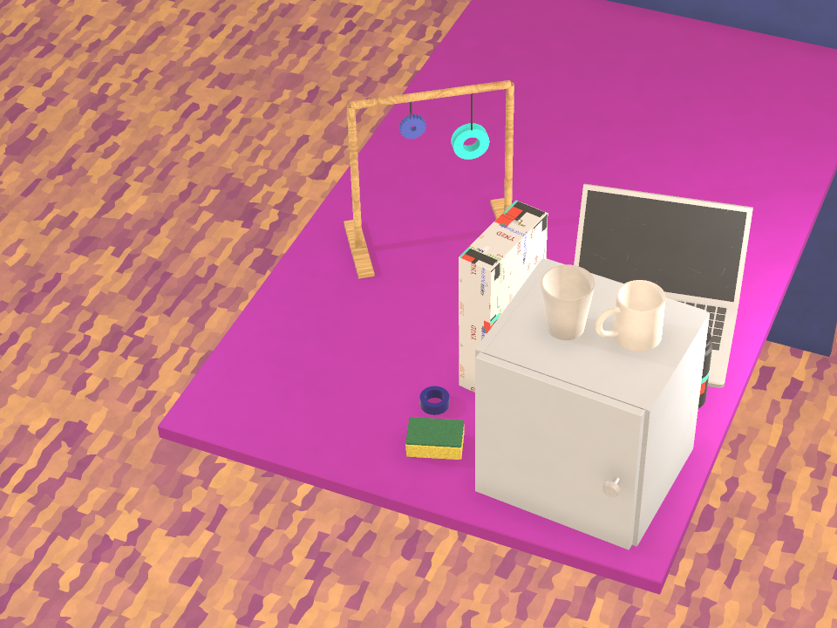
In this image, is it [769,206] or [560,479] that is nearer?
[560,479]

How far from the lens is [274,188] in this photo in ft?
16.102

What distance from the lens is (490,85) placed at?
10.388 feet

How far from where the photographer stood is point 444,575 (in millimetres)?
3904

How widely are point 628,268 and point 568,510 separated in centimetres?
58.4

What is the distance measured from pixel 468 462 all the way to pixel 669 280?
0.545m

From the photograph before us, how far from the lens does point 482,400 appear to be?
2.765 m

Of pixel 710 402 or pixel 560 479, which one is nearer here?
pixel 560 479

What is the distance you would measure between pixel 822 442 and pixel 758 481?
203mm

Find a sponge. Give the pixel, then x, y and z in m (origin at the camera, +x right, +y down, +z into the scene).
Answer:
(435, 438), at (0.028, 0.205, 2.957)

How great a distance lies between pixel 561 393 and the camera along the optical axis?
2.667m

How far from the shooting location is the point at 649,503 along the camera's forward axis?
2807 mm

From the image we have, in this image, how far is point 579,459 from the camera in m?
2.740

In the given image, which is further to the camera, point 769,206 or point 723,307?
point 769,206

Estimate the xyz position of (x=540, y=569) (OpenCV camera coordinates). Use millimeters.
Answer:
(267, 556, 3911)

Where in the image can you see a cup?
[567, 300]

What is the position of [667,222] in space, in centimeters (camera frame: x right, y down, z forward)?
(44.3, -16.2, 319.8)

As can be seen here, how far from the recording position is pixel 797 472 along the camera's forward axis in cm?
410.5

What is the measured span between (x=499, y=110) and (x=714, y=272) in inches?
27.31
